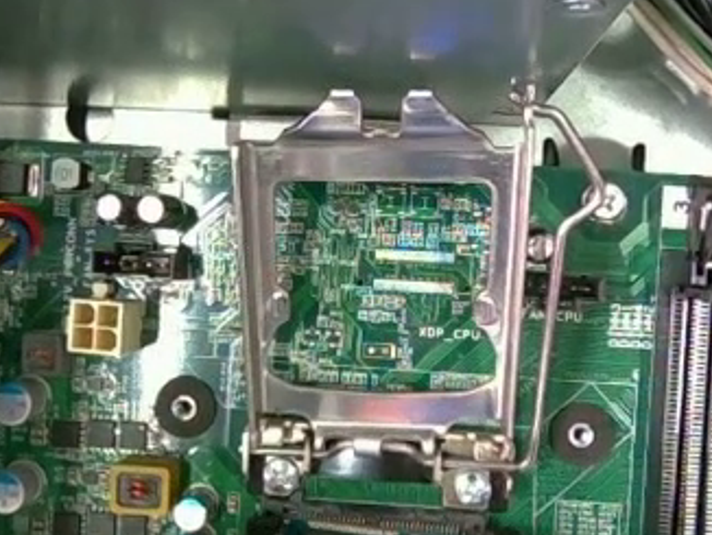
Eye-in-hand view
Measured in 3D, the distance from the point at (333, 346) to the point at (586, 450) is 5.1cm.
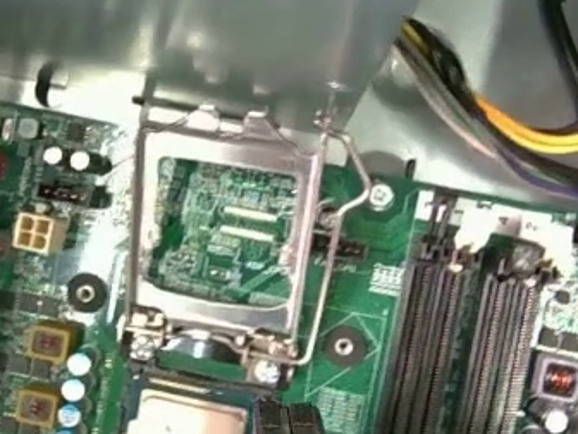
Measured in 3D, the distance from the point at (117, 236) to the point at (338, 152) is 6.7cm.
